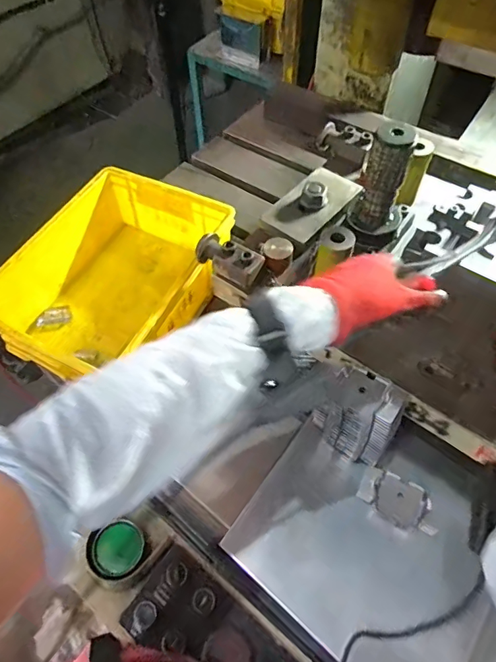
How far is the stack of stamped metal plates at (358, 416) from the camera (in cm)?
54.8
